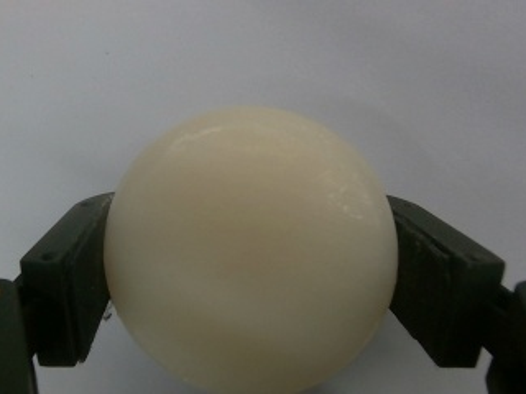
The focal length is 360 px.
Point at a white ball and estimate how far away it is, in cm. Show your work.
Position in the image: (250, 245)
Opposite edges: (106, 250), (396, 250)
Apparent size = 396 - 106 = 290 px
Actual size ≈ 6.5 cm
Depth = focal length · actual size / apparent size = 360 · 6.5 / 290 = 8.1 cm
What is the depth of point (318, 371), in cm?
7.8
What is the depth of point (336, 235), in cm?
7.3
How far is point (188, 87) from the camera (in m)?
0.110
